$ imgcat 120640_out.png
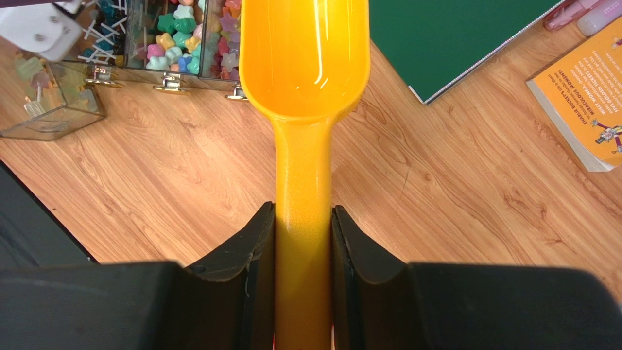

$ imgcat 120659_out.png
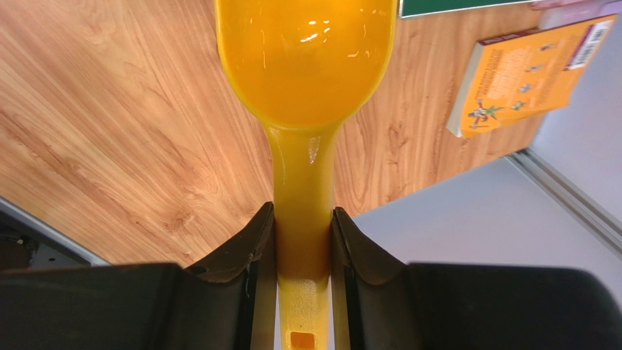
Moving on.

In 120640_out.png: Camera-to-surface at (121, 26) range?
Close to 35.9 cm.
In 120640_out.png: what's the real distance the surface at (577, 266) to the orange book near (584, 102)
Straight line: 19.2 cm.
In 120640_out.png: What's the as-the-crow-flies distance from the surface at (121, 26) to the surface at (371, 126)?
Close to 31.4 cm.
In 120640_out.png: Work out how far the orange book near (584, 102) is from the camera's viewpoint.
Roughly 34.5 cm from the viewpoint.
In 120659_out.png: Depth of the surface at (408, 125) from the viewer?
It's 42.6 cm away.
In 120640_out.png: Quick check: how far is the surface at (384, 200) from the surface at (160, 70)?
About 28.9 cm apart.
